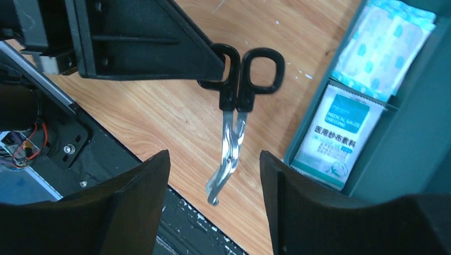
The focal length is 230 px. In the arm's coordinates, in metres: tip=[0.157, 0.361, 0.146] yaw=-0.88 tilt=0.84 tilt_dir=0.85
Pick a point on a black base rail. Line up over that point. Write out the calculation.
Black base rail: at (69, 160)
Going straight down, the gripper lands at: (223, 148)
Offset right in the image ≈ -0.228 m
Offset up in the image ≈ -0.034 m
Image right, in the arm's axes = (cos(yaw), sin(yaw)) = (cos(-0.88), sin(-0.88)) = (0.637, -0.771)
Image up, in the arm's axes = (-sin(yaw), cos(yaw)) = (0.771, 0.637)
Move = offset right * image right + offset up * image up = -0.228 * (0.637, -0.771) + (-0.034) * (0.771, 0.637) = (-0.171, 0.154) m
Target = tip + move = (0.157, 0.361) + (-0.171, 0.154) = (-0.014, 0.515) m
Distance to move = sqrt((-0.171)^2 + 0.154^2) = 0.230 m
Lined up before moving (within 0.02 m)? 0.230 >= 0.02, so no
